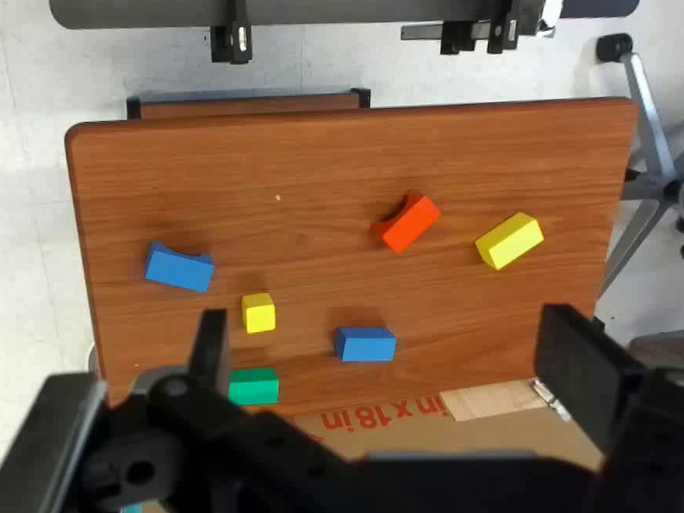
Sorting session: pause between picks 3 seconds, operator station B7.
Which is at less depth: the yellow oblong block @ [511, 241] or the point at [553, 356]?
the point at [553, 356]
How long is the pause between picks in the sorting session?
The pause between picks is 3 seconds.
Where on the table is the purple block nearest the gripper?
No purple one; that block is green.
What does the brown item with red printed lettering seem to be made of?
Cardboard
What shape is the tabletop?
It is a rectangle with rounded corners.
